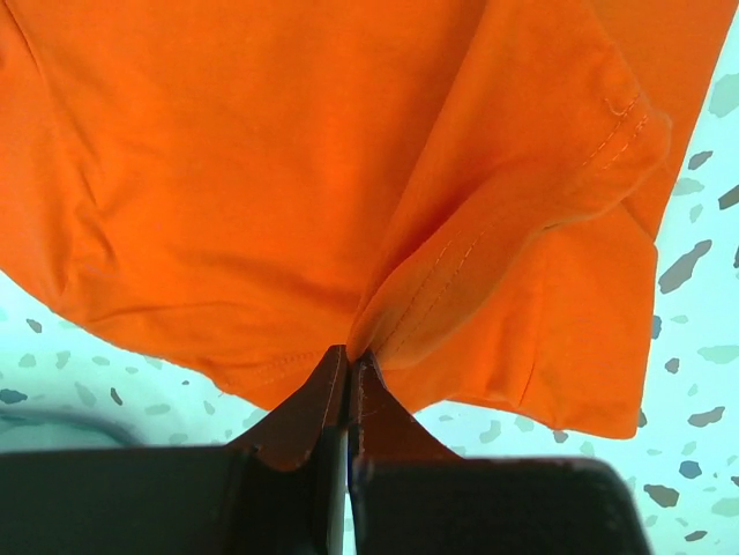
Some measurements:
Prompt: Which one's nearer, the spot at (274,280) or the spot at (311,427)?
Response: The spot at (311,427).

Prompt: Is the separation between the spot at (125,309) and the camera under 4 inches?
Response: No.

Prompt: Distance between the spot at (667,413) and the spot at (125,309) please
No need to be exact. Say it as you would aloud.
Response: Twelve inches.

